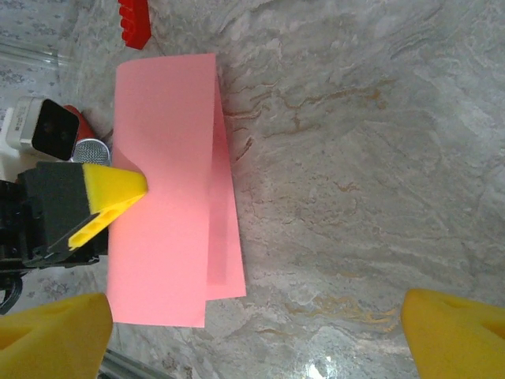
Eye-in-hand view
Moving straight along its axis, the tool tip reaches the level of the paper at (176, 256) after 10.0 cm.
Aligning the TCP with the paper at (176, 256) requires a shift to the left.
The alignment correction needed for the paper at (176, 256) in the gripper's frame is 5.3 cm to the left and 5.7 cm down.
